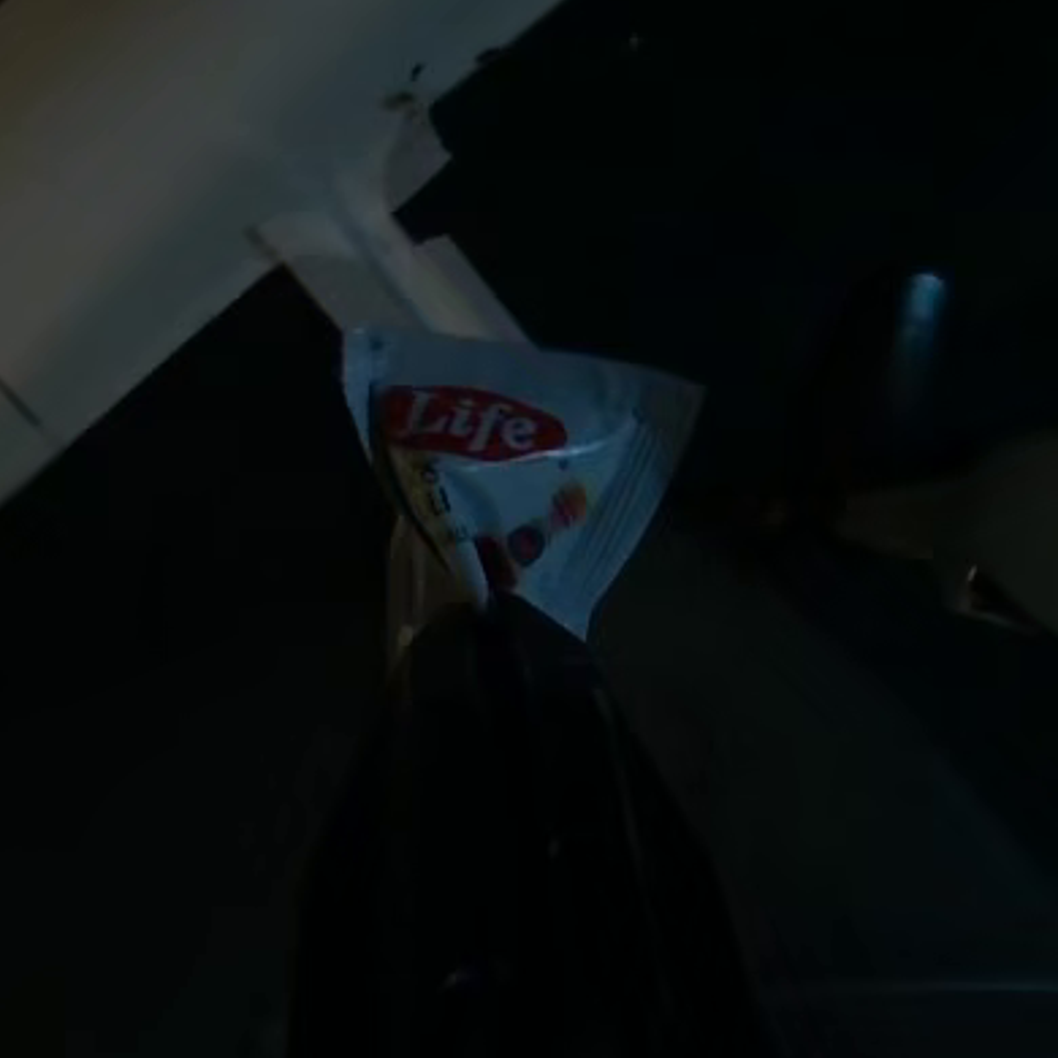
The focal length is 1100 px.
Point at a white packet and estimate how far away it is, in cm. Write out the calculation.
Location: (516, 459)
Endpoints: (348, 407), (652, 516)
Size in pixels = √((652 - 348)² + (516 - 407)²) = 323 px
Real size ≈ 3.8 cm
Depth = focal length · real size / size in pixels = 1100 · 3.8 / 323 = 12.9 cm
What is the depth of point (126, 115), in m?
0.501
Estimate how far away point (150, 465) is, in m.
0.541
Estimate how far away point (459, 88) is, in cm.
51.6
